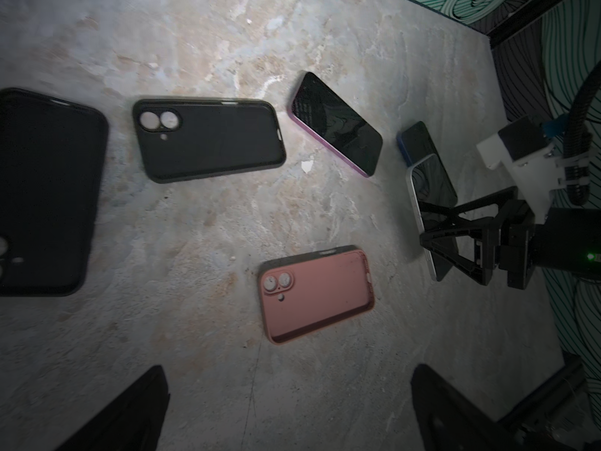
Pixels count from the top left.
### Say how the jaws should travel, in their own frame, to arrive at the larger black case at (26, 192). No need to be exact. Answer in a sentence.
My fingers reach the larger black case at (26, 192) once I move 8 inches to the left, 1 inch up and 5 inches forward.

